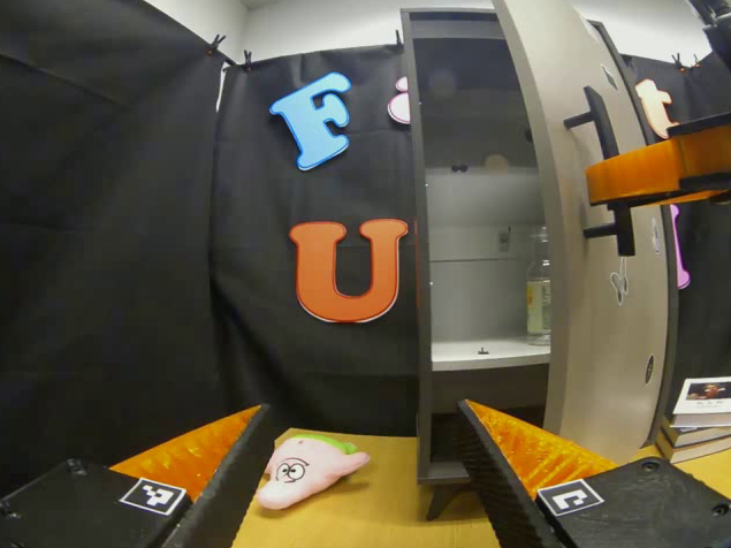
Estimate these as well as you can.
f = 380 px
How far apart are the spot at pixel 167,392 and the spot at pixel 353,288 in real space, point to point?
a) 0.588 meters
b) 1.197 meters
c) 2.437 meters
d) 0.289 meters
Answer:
a)
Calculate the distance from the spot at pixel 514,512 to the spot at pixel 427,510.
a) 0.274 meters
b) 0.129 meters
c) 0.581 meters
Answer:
c)
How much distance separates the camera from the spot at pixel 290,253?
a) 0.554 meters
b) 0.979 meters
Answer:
b)
